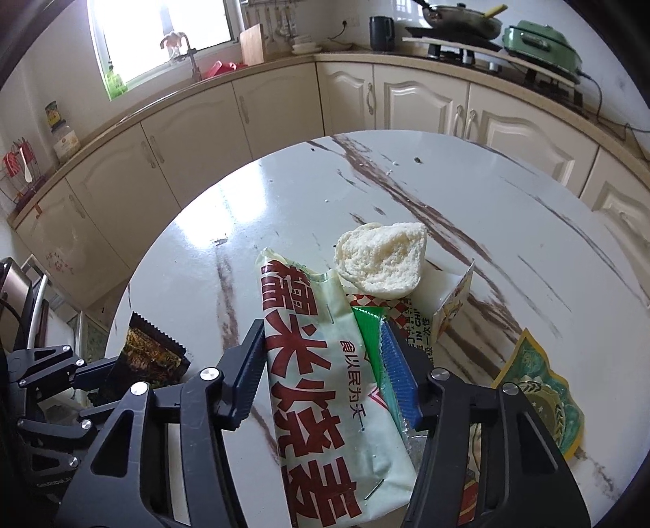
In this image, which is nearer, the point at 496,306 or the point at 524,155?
the point at 496,306

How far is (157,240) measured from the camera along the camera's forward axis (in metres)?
0.228

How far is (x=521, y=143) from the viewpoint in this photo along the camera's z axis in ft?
1.507

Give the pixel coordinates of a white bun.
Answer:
(382,264)

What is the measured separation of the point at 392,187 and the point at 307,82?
45.47 inches

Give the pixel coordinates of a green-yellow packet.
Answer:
[540, 390]

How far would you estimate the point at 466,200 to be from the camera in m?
0.210

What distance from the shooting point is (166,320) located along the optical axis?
16.3 cm

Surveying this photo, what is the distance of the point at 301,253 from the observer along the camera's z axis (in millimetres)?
191

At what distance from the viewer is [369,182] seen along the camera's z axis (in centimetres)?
24.2

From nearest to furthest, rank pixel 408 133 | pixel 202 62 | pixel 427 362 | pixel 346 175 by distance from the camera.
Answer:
pixel 427 362
pixel 346 175
pixel 408 133
pixel 202 62

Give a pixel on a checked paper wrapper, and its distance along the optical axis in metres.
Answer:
[410, 313], 0.132 metres

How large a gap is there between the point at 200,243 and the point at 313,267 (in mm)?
114

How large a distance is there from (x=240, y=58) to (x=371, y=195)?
1.612m

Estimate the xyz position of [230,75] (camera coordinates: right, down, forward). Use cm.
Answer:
(-39.0, -80.2, 81.6)

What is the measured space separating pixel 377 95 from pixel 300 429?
1.056m

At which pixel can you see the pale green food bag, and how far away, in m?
(321, 366), 0.102 m

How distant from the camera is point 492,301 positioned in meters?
0.141

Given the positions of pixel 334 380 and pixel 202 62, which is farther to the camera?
pixel 202 62

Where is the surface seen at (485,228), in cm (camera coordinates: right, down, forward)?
(14.4, -2.9, 18.5)

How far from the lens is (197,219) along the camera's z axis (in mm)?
238
